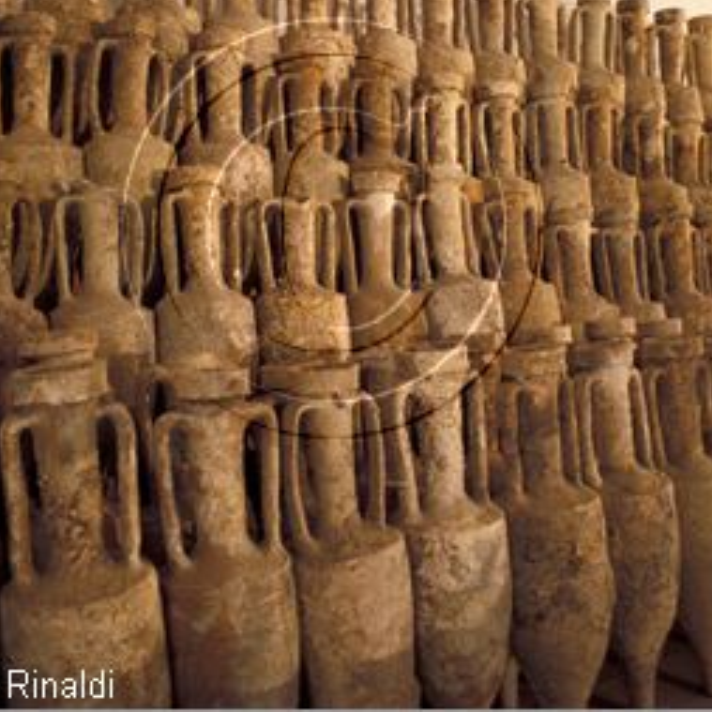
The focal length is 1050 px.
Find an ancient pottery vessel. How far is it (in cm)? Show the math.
Position in the image: (628, 502)
Endpoints: (603, 325), (654, 702)
Span in the image = √((654 − 603)² + (702 − 325)²) = 380 px
Real span ≈ 103.0 cm
Distance = focal length × real span / span in the image = 1050 × 103.0 / 380 = 284.6 cm
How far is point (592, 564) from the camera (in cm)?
268.1
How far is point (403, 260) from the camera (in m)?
3.198
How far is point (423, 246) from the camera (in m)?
3.208
